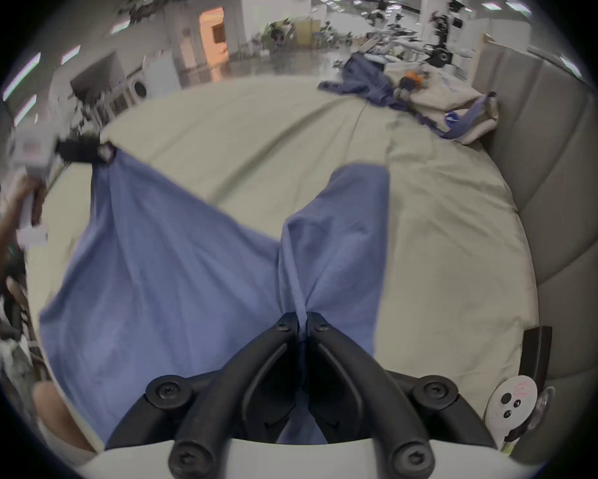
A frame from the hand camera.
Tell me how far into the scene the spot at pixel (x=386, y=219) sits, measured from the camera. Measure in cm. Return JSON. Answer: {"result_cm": 17.2}
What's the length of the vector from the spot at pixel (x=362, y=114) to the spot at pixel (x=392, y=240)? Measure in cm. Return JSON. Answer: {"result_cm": 31.0}
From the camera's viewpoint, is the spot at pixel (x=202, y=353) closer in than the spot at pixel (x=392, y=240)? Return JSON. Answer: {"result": true}
